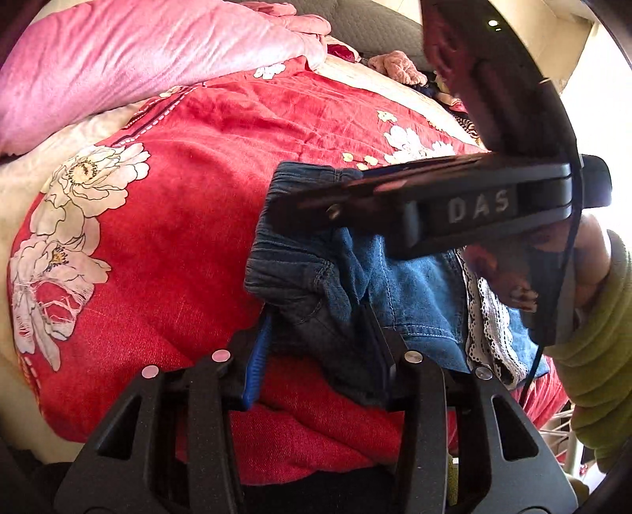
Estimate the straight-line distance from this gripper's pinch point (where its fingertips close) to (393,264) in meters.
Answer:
0.062

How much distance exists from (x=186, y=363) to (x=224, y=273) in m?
0.059

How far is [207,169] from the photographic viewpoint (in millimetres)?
174

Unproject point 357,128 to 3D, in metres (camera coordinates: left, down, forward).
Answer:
(-0.060, -0.177, 0.313)

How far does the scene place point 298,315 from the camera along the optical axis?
0.342 ft

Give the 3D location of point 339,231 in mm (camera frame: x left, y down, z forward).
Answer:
(-11, -10, 113)

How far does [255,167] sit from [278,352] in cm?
15.4

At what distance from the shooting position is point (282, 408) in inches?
3.69

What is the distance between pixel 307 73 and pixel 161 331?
0.613m

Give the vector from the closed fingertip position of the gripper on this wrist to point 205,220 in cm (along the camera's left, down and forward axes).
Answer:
(7.3, -5.6, 1.9)

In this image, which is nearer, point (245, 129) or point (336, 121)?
point (245, 129)

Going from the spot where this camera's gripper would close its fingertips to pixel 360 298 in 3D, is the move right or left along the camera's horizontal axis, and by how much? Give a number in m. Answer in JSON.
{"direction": "right", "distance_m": 0.021}

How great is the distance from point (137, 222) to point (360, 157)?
0.815ft

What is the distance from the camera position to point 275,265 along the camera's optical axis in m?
0.104

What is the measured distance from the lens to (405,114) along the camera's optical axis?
1.611ft

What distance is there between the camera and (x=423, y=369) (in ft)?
0.220

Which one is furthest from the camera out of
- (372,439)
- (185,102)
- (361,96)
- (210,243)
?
(361,96)

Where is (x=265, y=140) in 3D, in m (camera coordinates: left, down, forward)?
(0.055, -0.123, 0.245)

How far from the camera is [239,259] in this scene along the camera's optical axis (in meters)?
0.143

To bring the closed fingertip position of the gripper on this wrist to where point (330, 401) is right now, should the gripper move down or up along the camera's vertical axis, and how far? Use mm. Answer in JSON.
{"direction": "down", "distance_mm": 39}

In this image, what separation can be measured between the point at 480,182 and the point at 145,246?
0.168 metres

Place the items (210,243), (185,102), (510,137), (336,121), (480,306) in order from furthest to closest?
1. (336,121)
2. (185,102)
3. (480,306)
4. (210,243)
5. (510,137)

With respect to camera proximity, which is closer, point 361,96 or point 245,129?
point 245,129

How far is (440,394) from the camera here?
55mm

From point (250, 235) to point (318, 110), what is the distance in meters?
0.238

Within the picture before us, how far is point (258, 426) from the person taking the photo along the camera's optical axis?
80 millimetres

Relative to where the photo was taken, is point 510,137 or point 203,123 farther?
point 203,123
